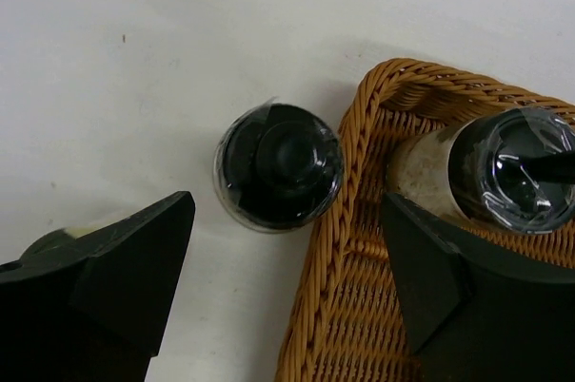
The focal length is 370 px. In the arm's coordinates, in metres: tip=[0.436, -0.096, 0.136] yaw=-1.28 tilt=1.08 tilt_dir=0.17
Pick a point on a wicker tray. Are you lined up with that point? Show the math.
Wicker tray: pixel (346, 334)
Going straight down, the gripper lands at: (283, 201)
Gap right in the image ≈ 0.062 m
Gap up in the image ≈ -0.084 m
Image right, in the arm's axes = (cos(yaw), sin(yaw)) = (cos(-1.28), sin(-1.28)) = (0.287, -0.958)
Image up, in the arm's axes = (-sin(yaw), cos(yaw)) = (0.958, 0.287)
Move = gap right * image right + gap up * image up = 0.062 * (0.287, -0.958) + (-0.084) * (0.958, 0.287) = (-0.063, -0.084) m
New position = tip + move = (0.436, -0.096) + (-0.063, -0.084) = (0.373, -0.180) m
Distance to move = sqrt((-0.063)^2 + (-0.084)^2) = 0.105 m
Lined up (within 0.02 m)? 0.105 >= 0.02, so no
